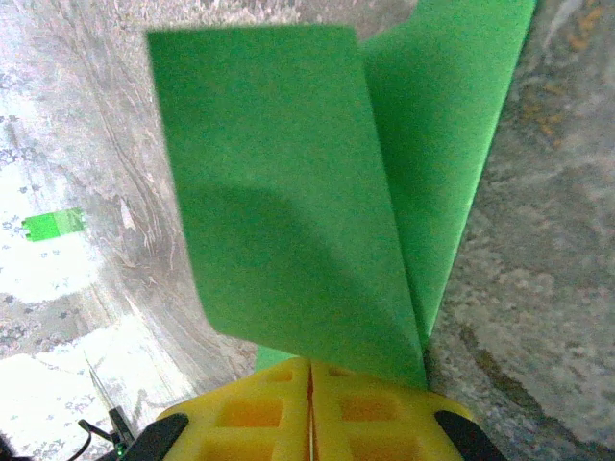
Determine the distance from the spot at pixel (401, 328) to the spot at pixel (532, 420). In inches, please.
0.9in
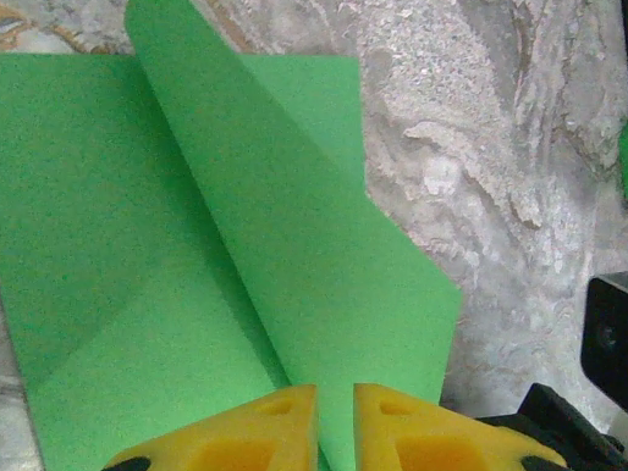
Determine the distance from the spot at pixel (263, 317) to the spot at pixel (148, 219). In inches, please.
1.4in
